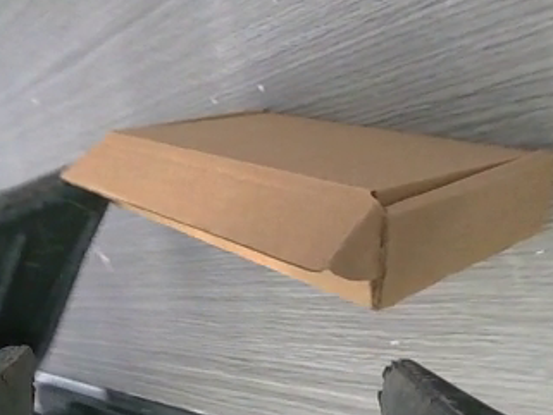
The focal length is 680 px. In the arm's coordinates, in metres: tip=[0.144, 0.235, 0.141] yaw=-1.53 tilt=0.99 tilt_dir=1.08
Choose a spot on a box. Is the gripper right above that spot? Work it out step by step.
Box: pixel (366, 214)
Where the gripper would land: (522, 247)
Gap right in the image: about 0.007 m, after correcting for the viewing angle (in raw pixels, the point is left of the landing spot)
Gap up in the image: about 0.031 m
Image right, in the arm's axes = (cos(yaw), sin(yaw)) = (cos(-1.53), sin(-1.53)) = (0.041, -0.999)
Image up, in the arm's axes = (-sin(yaw), cos(yaw)) = (0.999, 0.041)
Move = gap right * image right + gap up * image up = 0.007 * (0.041, -0.999) + 0.031 * (0.999, 0.041) = (0.031, -0.006) m
New position = tip + move = (0.144, 0.235) + (0.031, -0.006) = (0.175, 0.229) m
Length of the move = sqrt(0.031^2 + (-0.006)^2) = 0.032 m
Lined up (within 0.02 m)? 0.032 >= 0.02, so no
